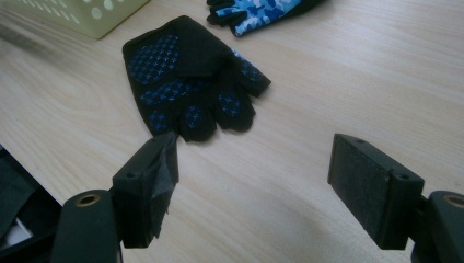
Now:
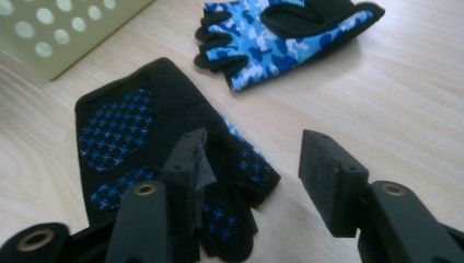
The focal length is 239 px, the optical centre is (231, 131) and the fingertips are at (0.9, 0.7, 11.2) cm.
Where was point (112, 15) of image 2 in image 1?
out of view
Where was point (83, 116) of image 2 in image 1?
[129, 54]
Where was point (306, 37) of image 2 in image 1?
out of view
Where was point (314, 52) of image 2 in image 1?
[295, 4]
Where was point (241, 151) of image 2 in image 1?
[243, 64]
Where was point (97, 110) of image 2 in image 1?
[139, 49]
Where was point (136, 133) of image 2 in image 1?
[168, 61]
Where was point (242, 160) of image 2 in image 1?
[244, 69]
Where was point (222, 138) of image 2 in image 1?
[229, 57]
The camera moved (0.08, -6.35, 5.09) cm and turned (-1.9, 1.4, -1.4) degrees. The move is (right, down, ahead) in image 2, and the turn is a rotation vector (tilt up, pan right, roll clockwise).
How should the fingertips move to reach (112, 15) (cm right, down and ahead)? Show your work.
Match in image 1: out of view, so can't triangulate
Estimated depth: about 18.7 cm
Right of the camera = (x - centre x) * depth / focal length = (112 - 231) * 18.7 / 239 = -9.3 cm
Down from the camera = (y - centre y) * depth / focal length = (15 - 131) * 18.7 / 239 = -9.1 cm
From the fingertips = (right, down, depth) - fingertips = (-9.3, -9.1, 18.7) - (0.9, 0.7, 11.2) = (-10.2, -9.8, 7.5) cm
Is that point where the fingertips would close? no
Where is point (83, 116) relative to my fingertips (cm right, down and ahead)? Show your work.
Match in image 1: (129, 54)
Lens distortion: small
Without the rotation = (129, 54) rotated by (1.9, -1.4, 1.4) degrees = (123, 42)
Parallax in y = 42 - 116 = -74 px
Pixels from centre = 42 - 131 = -89 px
Depth = (focal length * move down - pixels from centre * move ahead) / parallax = (239 * (-6.35) - (-89) * 5.09) / (-74) = (-1517.65 - (-453.01)) / (-74) = -1064.64 / (-74) = 14.4 cm
Right of the camera = (x - centre x) * depth / focal length = (83 - 231) * 14.4 / 239 = -8.9 cm
Down from the camera = (y - centre y) * depth / focal length = (116 - 131) * 14.4 / 239 = -0.9 cm
From the fingertips = (right, down, depth) - fingertips = (-8.9, -0.9, 14.4) - (0.9, 0.7, 11.2) = (-9.8, -1.6, 3.2) cm
Is that point where the fingertips would close? no
